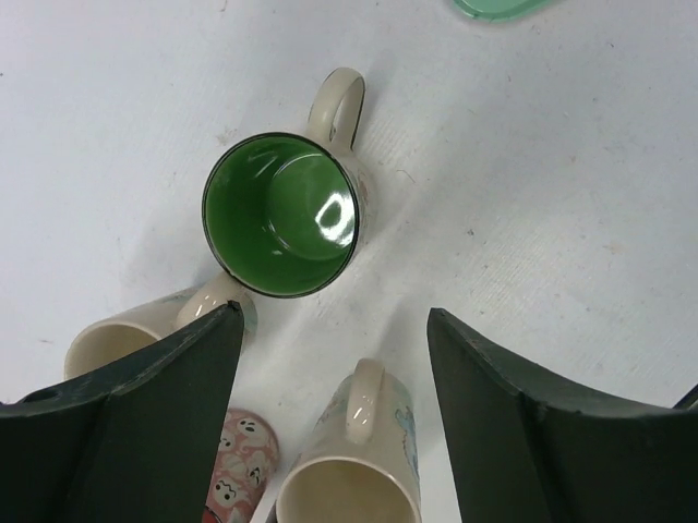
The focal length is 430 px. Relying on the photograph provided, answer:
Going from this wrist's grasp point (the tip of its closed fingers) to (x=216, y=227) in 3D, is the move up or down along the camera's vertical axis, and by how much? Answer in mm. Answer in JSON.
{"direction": "up", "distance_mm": 43}

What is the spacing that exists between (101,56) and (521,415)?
441 millimetres

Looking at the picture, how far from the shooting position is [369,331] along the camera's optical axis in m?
0.38

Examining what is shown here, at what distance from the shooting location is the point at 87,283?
0.42m

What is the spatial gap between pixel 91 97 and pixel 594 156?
0.43 metres

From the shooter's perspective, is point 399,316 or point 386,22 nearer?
point 386,22

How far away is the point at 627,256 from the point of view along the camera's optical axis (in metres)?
0.33

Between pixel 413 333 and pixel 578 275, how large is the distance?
5.59 inches

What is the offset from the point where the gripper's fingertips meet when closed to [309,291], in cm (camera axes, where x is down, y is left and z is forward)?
(-0.2, 1.8, 11.8)

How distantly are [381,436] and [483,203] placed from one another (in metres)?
0.20

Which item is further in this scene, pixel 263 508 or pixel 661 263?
pixel 263 508

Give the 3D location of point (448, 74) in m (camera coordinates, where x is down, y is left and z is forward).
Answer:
(-0.148, -0.079, 0.328)

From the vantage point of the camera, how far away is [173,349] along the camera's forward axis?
10.2cm

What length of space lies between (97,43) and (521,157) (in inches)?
14.68

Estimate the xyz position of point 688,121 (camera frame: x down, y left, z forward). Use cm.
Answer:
(-10.5, -24.8, 30.7)

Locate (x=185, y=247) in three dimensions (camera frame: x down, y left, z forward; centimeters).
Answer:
(-1.7, 14.9, 39.7)

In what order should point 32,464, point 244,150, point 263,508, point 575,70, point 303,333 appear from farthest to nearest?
point 263,508, point 303,333, point 575,70, point 244,150, point 32,464

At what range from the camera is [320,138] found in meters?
0.26

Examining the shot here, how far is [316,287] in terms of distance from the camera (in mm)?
267

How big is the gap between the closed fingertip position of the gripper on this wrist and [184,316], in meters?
0.16

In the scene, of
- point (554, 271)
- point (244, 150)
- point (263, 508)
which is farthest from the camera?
point (263, 508)

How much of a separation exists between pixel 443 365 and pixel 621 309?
291 millimetres

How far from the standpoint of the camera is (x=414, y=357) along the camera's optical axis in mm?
381

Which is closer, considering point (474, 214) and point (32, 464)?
point (32, 464)

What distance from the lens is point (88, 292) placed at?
0.42 m

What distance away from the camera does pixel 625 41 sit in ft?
0.99

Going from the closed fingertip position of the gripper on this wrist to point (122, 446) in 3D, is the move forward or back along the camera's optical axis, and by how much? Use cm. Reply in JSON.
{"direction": "back", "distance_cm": 7.6}
